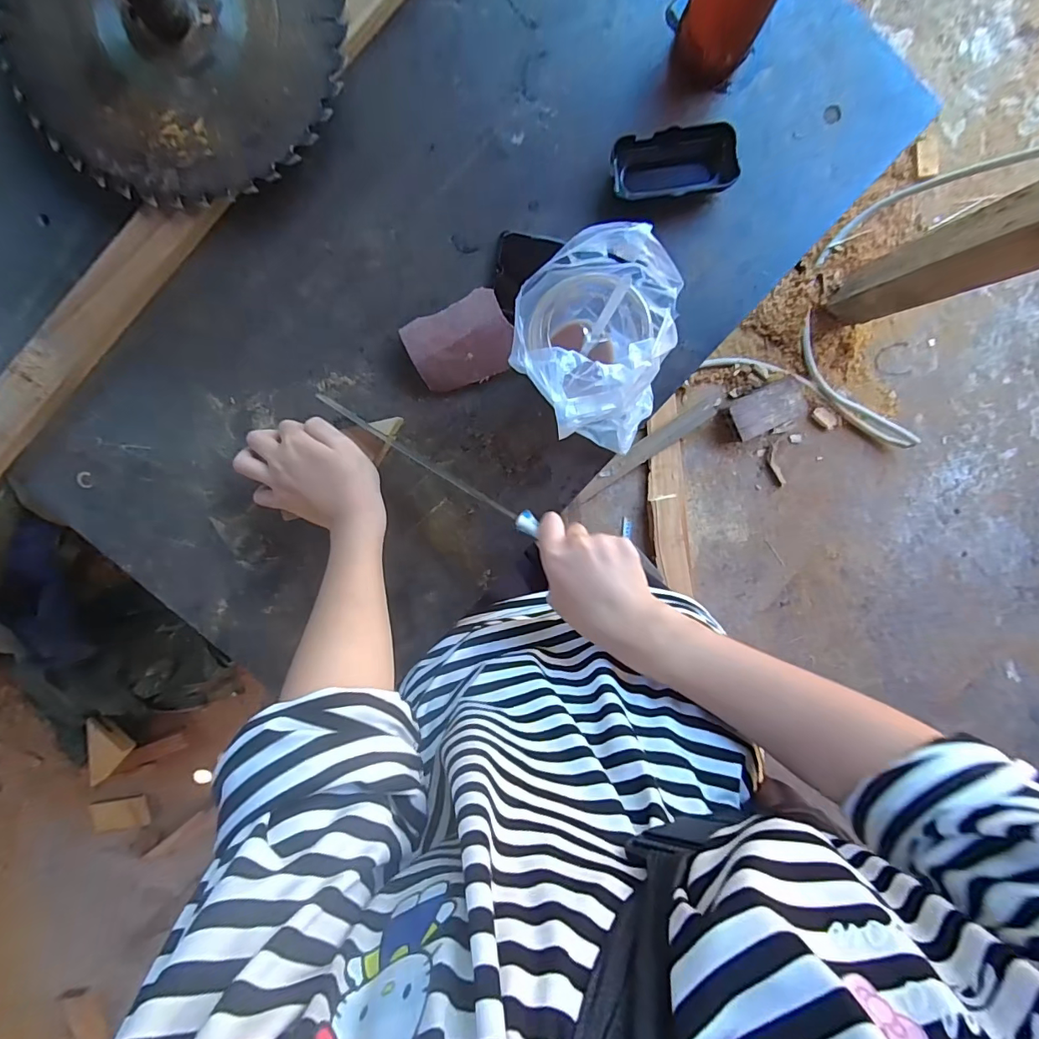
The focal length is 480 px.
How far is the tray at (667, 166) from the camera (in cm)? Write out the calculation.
Opposite edges: (610, 168), (737, 153)
True size: about 11.3 cm
Size in the image = sqrt((737 - 610)^2 + (168 - 153)^2) = 128 px
Depth = focal length * true size / size in the image = 480 * 11.3 / 128 = 42.4 cm
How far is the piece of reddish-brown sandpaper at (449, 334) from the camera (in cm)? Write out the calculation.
Opposite edges: (414, 368), (508, 321)
True size: about 9.8 cm
Size in the image = sqrt((508 - 414)^2 + (368 - 321)^2) = 105 px
Depth = focal length * true size / size in the image = 480 * 9.8 / 105 = 44.8 cm
